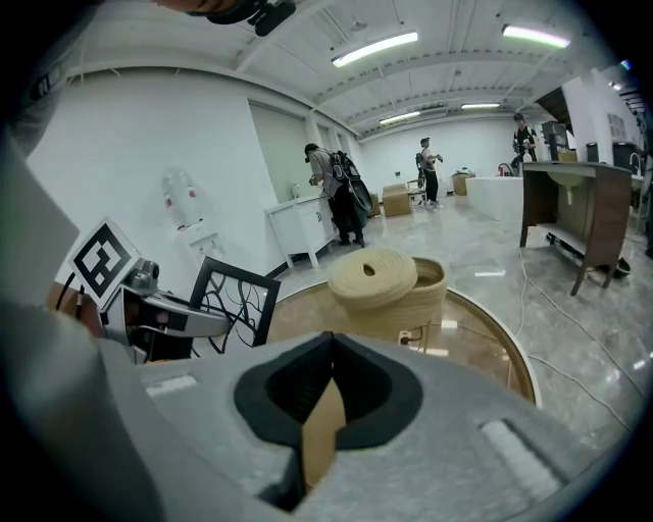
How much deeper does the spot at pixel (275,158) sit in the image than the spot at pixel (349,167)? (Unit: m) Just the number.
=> 0.29
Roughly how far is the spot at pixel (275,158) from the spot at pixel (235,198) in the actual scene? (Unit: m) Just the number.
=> 1.04
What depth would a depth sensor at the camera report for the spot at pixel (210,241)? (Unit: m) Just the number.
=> 1.03
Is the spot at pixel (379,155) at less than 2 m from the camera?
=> nope
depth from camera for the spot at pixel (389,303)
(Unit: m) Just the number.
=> 0.20
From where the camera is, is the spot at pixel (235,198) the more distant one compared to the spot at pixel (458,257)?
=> yep
